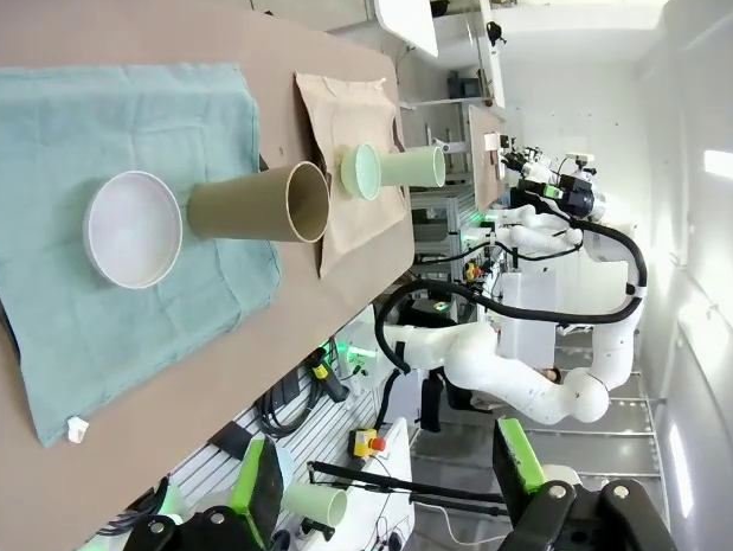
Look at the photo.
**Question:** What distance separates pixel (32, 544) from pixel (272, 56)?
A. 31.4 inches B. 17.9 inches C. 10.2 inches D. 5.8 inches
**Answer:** A

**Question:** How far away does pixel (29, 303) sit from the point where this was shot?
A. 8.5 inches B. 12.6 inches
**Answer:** B

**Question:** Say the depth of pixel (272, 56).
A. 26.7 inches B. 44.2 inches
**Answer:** A

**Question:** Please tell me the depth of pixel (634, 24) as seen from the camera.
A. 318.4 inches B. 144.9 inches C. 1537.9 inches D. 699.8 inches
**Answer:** B

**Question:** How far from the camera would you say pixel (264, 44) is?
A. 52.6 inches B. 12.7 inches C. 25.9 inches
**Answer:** C

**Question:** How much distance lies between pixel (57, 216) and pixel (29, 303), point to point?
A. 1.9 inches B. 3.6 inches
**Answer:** B

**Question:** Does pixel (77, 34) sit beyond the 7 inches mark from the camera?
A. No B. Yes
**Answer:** B

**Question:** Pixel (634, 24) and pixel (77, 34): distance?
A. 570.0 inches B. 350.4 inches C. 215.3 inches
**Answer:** C

